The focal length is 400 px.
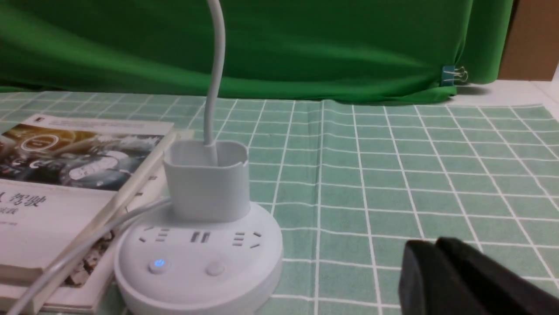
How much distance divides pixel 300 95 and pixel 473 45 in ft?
0.94

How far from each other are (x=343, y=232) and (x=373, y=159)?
0.15 meters

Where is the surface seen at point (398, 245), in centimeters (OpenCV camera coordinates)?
(10.3, 7.4, 36.7)

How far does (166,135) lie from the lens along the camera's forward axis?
18.73 inches

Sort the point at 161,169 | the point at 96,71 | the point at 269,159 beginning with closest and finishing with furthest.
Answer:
the point at 161,169
the point at 269,159
the point at 96,71

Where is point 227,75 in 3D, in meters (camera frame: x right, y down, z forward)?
(-0.104, -0.155, 0.685)

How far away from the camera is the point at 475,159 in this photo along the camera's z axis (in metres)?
0.50

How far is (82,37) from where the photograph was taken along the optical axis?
668 millimetres

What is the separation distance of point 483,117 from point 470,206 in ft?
0.79

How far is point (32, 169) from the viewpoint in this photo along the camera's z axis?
0.41m

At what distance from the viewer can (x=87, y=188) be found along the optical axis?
0.38 metres

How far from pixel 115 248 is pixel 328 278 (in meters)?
0.17

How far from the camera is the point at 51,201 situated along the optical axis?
360 mm

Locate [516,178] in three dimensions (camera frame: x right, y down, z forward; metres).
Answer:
(0.265, 0.016, 0.462)

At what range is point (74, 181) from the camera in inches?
15.39

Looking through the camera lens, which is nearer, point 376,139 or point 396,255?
point 396,255

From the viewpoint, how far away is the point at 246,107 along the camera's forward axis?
2.135 ft

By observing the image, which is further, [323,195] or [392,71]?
[392,71]

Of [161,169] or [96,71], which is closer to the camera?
[161,169]

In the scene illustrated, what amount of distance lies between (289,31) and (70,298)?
0.49 meters

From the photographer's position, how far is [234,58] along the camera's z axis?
2.190 ft

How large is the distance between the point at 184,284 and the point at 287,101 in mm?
434

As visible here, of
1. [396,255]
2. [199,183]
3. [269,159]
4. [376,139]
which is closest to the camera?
[199,183]
